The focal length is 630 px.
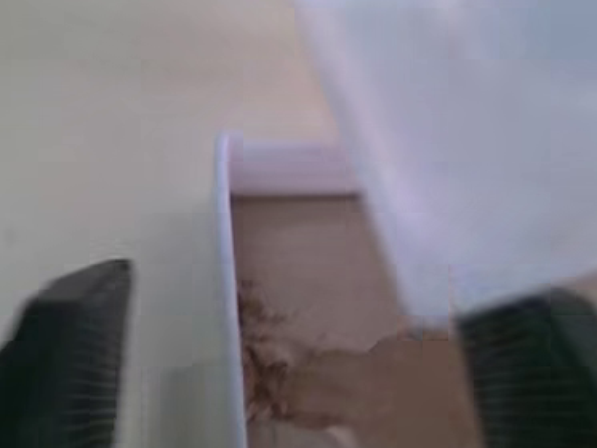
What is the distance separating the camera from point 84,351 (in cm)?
7.2

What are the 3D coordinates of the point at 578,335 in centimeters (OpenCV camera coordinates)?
(3.0, 1.2, 7.2)

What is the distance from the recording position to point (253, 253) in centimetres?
13.5

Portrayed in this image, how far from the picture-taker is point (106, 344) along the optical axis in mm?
80

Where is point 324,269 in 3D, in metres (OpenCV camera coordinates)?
(0.005, 0.010, 0.137)

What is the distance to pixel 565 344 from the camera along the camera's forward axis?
0.07 metres

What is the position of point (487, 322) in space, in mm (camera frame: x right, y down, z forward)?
(24, 12, 82)

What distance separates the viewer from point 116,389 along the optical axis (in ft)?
0.27

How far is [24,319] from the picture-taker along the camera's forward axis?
7.2cm

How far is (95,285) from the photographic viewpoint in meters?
0.08

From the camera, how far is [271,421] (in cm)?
11.9

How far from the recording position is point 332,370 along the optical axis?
12.7 cm
